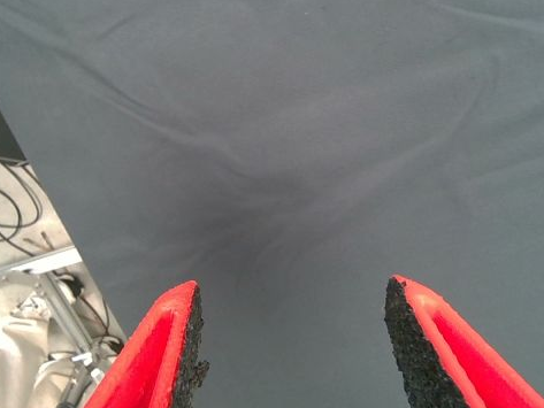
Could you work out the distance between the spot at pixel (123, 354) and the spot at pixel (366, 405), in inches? 14.1 inches
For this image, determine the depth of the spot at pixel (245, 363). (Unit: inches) 14.2 inches
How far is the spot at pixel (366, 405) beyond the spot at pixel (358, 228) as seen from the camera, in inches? 2.8 inches
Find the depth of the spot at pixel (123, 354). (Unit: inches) 3.0 inches
